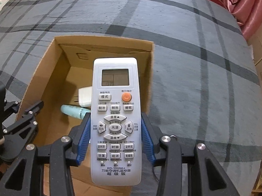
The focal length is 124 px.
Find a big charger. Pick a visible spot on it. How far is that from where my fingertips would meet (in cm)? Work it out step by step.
Where the fingertips would meet: pixel (117, 118), depth ≈ 12.9 cm
Big charger: pixel (85, 98), depth ≈ 25.9 cm
Forward = object depth - fingertip depth = 25.9 - 12.9 = 13.0 cm
Right of the fingertips ≈ -6.7 cm
Down from the fingertips ≈ -0.5 cm
Distance = sqrt(forward^2 + right^2 + down^2) = sqrt(13.0^2 + (-6.7)^2 + (-0.5)^2) = 14.6 cm
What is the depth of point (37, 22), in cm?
48.1
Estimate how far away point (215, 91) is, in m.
0.265
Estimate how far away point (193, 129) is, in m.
0.231
